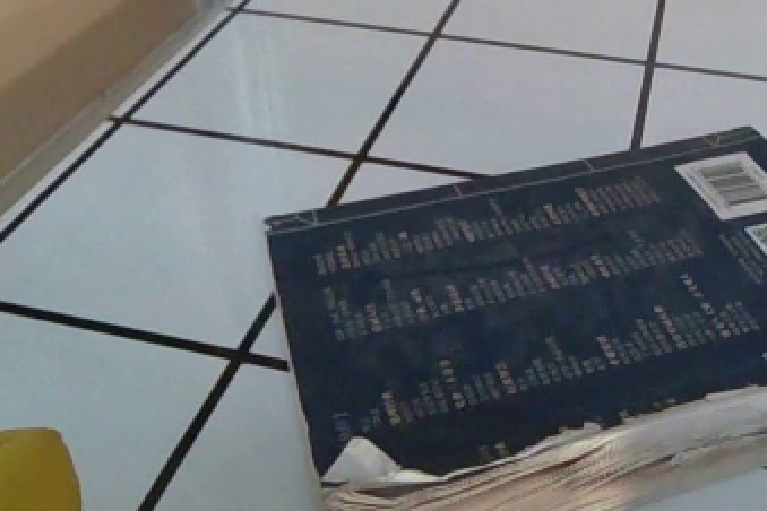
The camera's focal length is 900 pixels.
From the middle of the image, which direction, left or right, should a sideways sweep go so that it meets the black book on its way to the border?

right

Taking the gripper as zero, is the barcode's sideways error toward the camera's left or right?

right

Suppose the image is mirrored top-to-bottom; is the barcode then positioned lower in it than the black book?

yes

